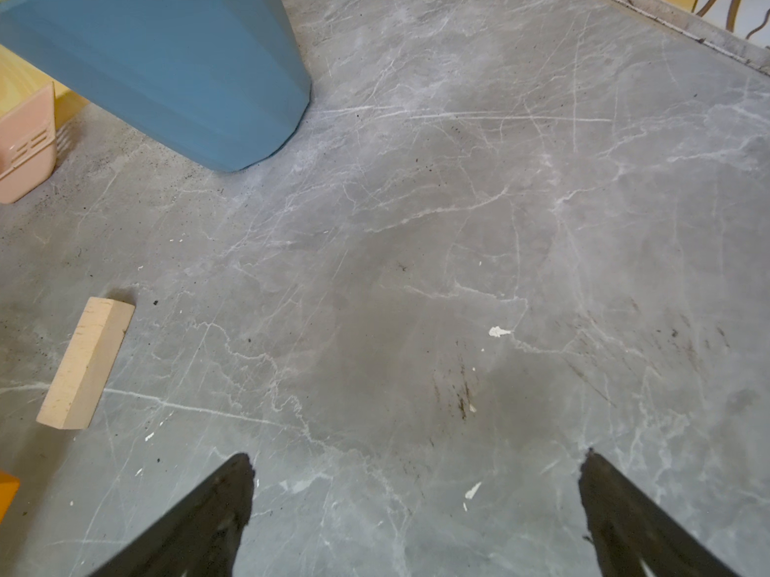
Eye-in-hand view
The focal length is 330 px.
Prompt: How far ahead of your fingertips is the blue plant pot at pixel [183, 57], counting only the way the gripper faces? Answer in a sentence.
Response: Only counting the approach direction, the blue plant pot at pixel [183, 57] is forward of the fingertip plane by 130 millimeters.

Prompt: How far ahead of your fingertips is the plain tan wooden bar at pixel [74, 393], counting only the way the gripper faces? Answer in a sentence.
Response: Only counting the approach direction, the plain tan wooden bar at pixel [74, 393] is forward of the fingertip plane by 89 millimeters.

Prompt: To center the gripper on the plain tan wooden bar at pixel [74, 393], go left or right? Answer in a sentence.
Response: The plain tan wooden bar at pixel [74, 393] lies to the gripper's left.

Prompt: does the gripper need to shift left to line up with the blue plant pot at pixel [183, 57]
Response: yep

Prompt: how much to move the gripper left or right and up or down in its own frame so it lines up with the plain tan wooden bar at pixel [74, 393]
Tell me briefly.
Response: The gripper should go 205 millimeters left and 59 millimeters down.

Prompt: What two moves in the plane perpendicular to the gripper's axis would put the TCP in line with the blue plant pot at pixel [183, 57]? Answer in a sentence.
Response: It's 113 millimeters left and 108 millimeters up in the gripper's frame.

